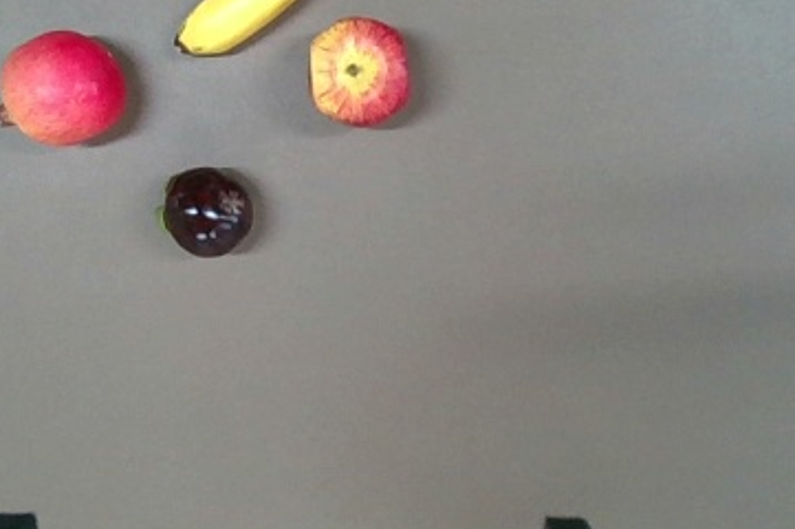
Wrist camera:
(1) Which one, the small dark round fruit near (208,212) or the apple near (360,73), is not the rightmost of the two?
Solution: the small dark round fruit
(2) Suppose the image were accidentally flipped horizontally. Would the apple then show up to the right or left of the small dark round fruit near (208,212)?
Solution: left
